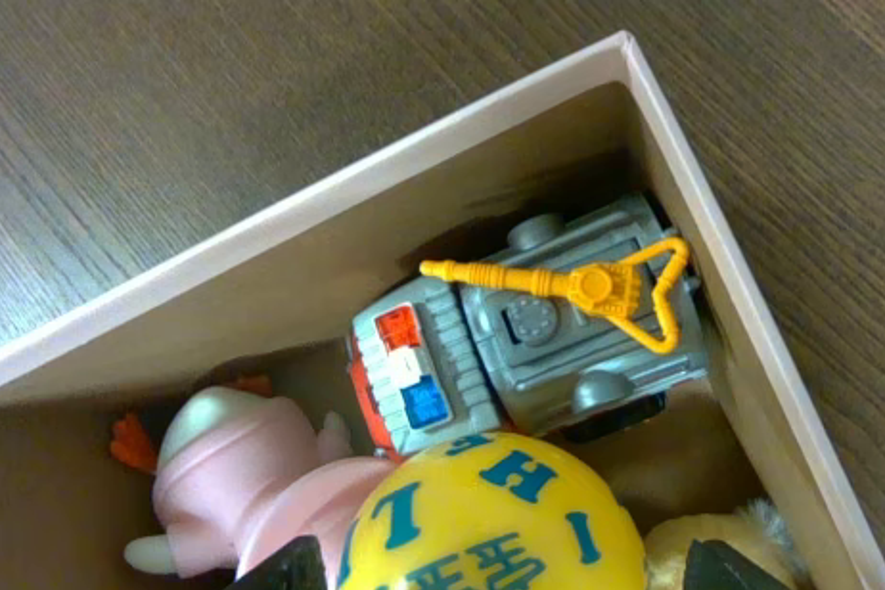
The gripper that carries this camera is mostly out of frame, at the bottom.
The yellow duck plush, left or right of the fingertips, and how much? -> right 2.5 inches
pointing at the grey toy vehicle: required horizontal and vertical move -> left 0.3 inches, up 0.3 inches
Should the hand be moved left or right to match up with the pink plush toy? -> left
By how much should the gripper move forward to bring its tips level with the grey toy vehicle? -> 2.4 inches
